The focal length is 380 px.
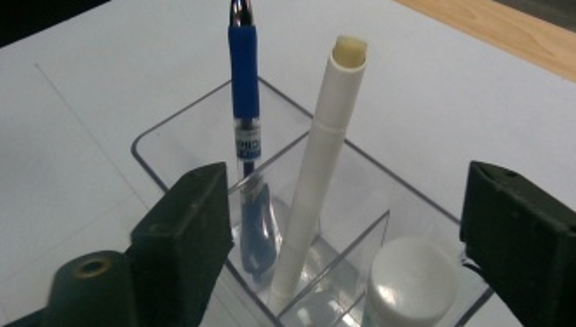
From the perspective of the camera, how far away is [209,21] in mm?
379

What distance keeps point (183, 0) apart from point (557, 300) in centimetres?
42.5

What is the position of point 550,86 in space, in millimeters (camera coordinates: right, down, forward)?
(206, -61, 282)

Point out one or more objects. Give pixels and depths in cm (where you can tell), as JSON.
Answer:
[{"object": "white marker", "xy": [319, 157]}, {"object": "white-capped jar", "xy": [401, 298], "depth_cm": 10.6}, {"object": "blue pen", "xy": [244, 89], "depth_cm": 16.0}, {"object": "organizer", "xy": [171, 133], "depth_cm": 15.7}]

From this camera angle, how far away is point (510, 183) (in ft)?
0.263

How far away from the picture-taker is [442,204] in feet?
0.763

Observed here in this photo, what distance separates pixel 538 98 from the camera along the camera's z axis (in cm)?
27.6

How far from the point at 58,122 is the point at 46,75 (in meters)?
0.069

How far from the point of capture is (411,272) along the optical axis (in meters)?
0.110

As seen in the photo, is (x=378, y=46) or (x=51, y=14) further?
(x=51, y=14)

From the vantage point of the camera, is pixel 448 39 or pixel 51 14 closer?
pixel 448 39

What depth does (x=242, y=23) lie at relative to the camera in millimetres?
149

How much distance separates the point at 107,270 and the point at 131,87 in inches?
11.64

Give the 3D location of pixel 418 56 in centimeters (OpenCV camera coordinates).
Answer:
(11.2, -9.2, 31.9)

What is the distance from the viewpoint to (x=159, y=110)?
31.0 cm

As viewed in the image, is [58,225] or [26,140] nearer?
[58,225]

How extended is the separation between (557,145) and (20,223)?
0.365m

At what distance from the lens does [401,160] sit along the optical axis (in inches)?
10.08
